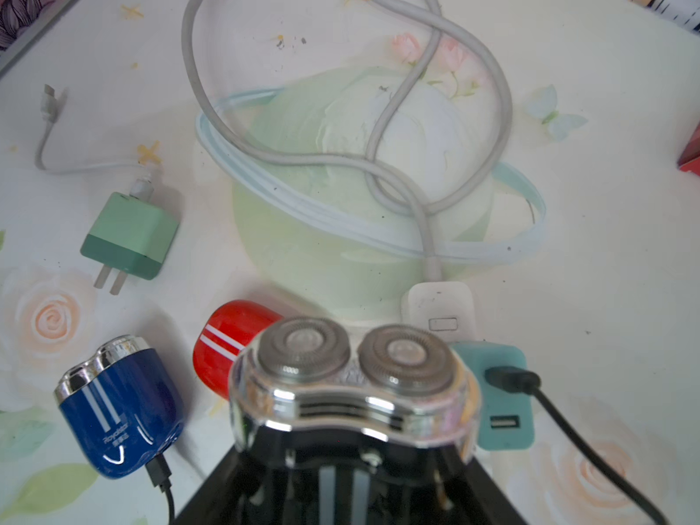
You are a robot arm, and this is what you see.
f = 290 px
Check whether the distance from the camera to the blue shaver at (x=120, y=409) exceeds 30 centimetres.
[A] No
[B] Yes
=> [A]
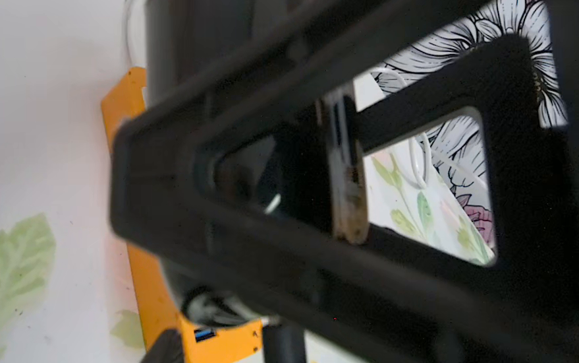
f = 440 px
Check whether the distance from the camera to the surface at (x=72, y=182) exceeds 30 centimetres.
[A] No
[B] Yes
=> [A]
